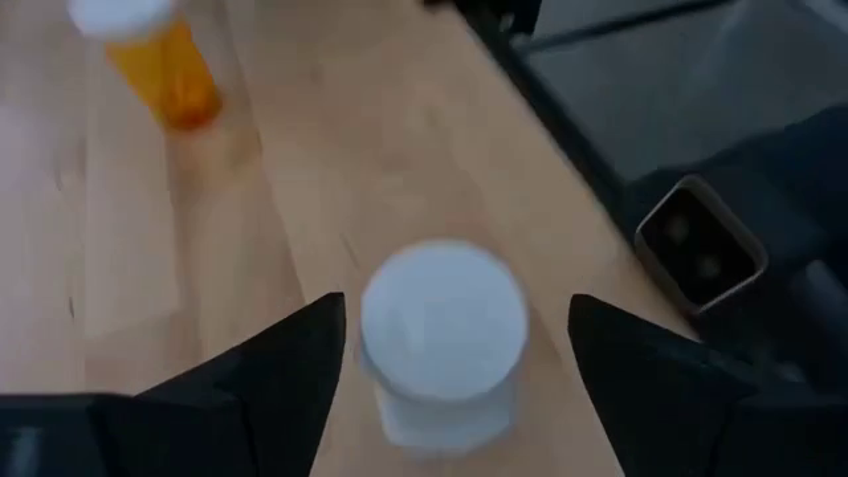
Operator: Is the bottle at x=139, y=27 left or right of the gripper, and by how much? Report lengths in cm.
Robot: 14.4 cm left.
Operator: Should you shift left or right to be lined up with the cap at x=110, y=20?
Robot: Left.
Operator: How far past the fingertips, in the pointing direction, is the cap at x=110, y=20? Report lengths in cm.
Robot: About 12.3 cm.
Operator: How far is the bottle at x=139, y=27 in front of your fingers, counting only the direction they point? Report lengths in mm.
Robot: About 122 mm.
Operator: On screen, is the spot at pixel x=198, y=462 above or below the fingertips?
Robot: Below.
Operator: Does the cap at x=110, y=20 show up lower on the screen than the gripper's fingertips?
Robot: No.
